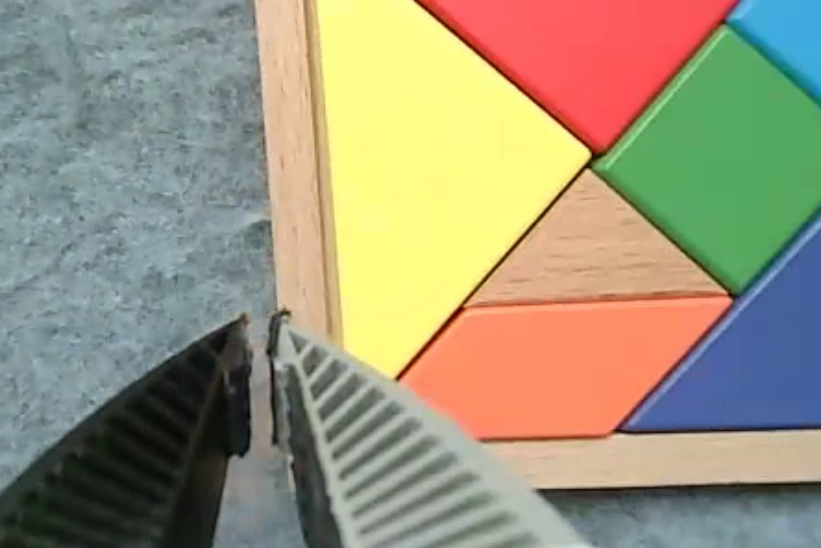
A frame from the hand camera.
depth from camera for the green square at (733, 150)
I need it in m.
0.151

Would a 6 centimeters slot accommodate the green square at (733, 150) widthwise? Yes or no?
yes

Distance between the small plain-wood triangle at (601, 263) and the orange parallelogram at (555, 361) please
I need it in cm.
2.0

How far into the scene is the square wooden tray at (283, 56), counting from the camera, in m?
0.160

